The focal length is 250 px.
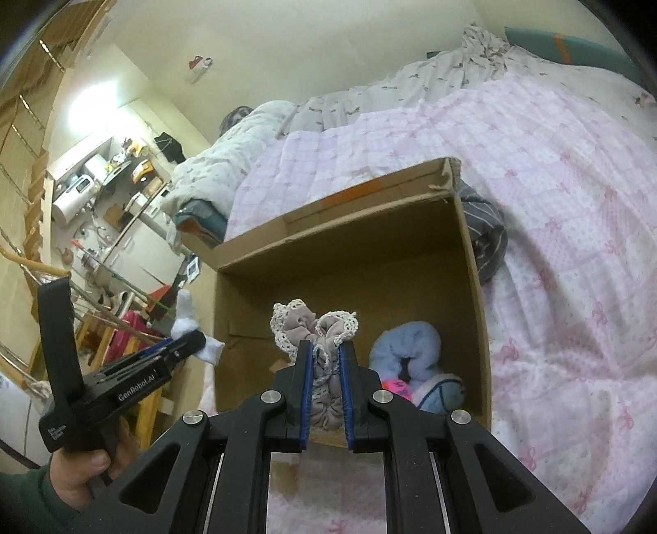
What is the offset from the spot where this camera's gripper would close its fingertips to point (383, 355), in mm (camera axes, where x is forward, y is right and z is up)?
(104, 54, -32)

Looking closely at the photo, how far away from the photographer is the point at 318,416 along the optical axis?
0.373 ft

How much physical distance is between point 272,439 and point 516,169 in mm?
460

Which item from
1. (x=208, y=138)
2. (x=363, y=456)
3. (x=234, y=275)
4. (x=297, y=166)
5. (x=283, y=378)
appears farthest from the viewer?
(x=208, y=138)

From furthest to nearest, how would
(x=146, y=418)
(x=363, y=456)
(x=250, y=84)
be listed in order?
(x=250, y=84), (x=146, y=418), (x=363, y=456)

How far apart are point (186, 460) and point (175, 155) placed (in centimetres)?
355.4

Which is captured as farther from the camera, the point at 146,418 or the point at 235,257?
the point at 146,418

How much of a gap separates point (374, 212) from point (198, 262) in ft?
8.036

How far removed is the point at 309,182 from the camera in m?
0.654

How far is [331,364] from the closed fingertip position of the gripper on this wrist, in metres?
0.007

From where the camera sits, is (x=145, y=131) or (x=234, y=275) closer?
(x=234, y=275)

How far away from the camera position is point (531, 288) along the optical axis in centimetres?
21.5

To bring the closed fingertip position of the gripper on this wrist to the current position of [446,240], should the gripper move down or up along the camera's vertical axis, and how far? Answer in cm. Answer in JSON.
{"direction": "up", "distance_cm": 8.1}

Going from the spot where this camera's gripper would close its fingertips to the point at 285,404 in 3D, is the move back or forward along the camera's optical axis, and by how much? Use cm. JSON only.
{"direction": "back", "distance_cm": 5.3}

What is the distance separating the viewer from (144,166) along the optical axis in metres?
2.220

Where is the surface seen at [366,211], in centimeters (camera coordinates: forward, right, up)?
(19.6, 3.2, 5.9)

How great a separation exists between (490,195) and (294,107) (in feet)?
3.693

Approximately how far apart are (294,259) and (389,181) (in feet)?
0.607

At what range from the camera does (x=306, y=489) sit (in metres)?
0.219

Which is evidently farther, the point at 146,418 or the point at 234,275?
the point at 146,418

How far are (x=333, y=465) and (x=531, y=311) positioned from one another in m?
0.273

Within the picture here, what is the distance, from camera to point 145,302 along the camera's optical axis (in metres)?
2.017

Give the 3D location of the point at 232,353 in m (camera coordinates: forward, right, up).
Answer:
(0.292, -0.117, -0.085)

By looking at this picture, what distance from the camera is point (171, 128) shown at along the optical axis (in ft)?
8.190

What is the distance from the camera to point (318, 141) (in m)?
0.769

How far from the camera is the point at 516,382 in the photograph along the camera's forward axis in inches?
7.15

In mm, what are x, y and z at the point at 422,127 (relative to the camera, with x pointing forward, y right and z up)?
(500, 234, 384)
